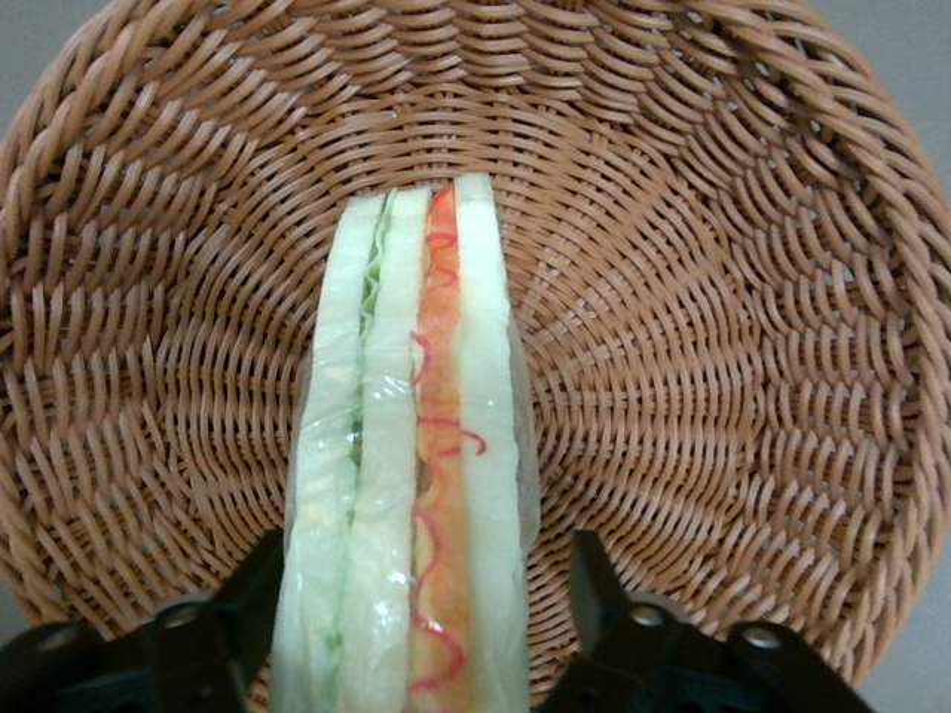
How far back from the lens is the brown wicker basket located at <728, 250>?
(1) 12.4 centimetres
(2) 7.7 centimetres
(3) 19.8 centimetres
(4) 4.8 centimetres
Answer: 3
